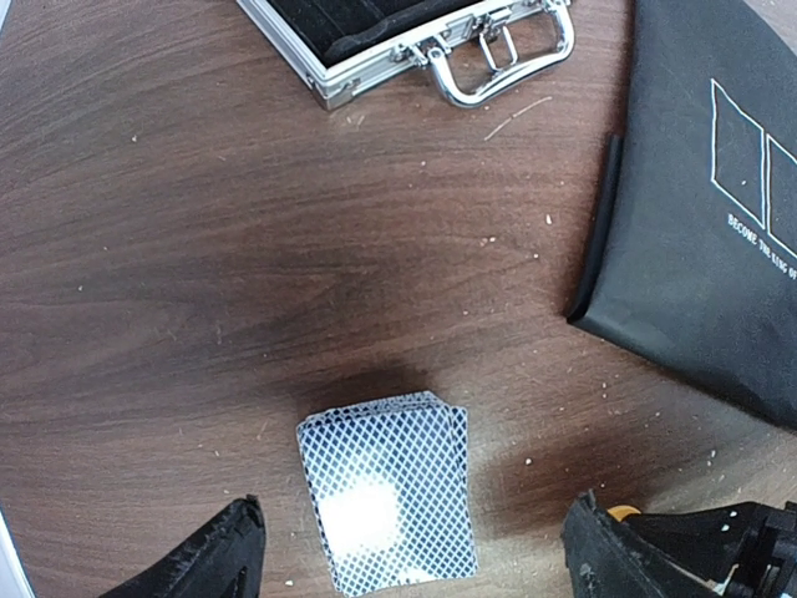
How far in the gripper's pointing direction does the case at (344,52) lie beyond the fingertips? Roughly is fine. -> 135 mm
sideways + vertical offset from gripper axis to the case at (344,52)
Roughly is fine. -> left 33 mm and up 124 mm
